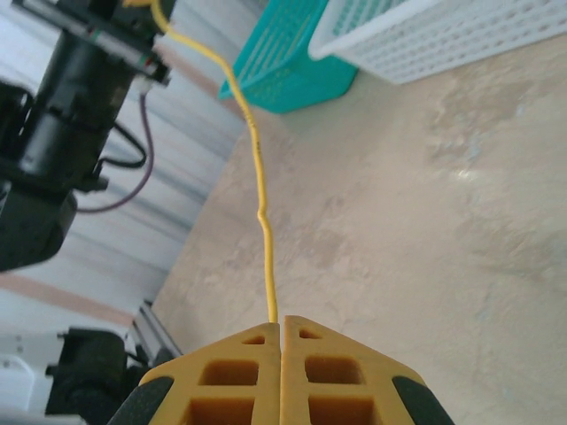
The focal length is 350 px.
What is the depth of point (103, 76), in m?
0.259
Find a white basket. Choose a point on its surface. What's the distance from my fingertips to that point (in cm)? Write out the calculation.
Where the fingertips would meet: at (283, 336), depth: about 9.4 cm
White basket: at (400, 40), depth: about 30.3 cm
Forward = object depth - fingertip depth = 30.3 - 9.4 = 20.9 cm
Right of the fingertips: about 10.4 cm
Down from the fingertips: about -18.3 cm
Straight-line distance = sqrt(forward^2 + right^2 + down^2) = sqrt(20.9^2 + 10.4^2 + (-18.3)^2) = 29.7 cm
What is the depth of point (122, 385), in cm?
38.5
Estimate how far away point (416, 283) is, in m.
0.262
